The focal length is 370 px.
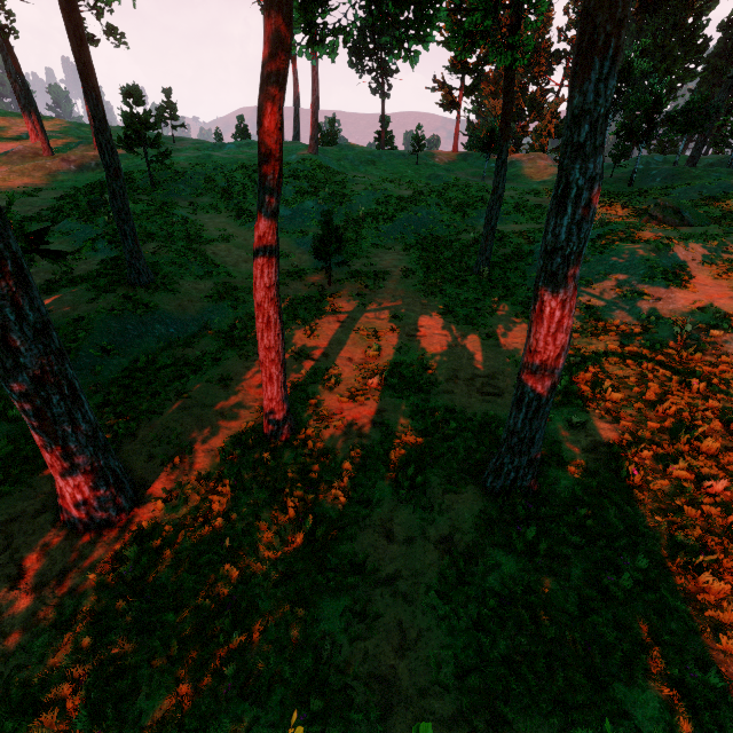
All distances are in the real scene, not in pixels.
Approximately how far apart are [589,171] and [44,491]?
1182 cm

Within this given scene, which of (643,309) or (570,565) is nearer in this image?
(570,565)

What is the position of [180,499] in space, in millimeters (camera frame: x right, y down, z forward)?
(-4082, 2927, 8039)

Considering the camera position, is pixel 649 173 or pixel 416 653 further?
pixel 649 173

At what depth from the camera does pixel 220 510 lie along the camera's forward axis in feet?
25.6

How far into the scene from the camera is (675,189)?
27266 millimetres

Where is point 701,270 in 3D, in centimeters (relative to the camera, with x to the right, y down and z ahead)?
(1339, -382, 1465)

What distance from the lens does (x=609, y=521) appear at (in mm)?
7168

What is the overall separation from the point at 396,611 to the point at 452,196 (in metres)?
30.1

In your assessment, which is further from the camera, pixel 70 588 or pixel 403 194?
pixel 403 194

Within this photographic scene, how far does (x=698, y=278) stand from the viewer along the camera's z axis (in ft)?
47.0

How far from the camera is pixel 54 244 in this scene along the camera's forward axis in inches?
743

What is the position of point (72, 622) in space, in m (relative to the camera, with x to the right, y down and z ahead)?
(-4.82, 4.20, 6.02)

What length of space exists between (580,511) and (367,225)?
22573 mm

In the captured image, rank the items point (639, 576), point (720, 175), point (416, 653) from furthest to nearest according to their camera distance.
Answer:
point (720, 175) > point (639, 576) > point (416, 653)

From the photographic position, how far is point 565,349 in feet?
21.1

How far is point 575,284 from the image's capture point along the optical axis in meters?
5.94

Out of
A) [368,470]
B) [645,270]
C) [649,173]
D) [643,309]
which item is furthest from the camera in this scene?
[649,173]

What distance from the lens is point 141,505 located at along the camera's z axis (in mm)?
7875

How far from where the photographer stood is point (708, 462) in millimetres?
7984

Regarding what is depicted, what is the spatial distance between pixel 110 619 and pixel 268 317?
598 centimetres

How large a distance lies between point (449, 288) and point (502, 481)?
1227 centimetres

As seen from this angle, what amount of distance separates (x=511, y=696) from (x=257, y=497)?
18.4 feet
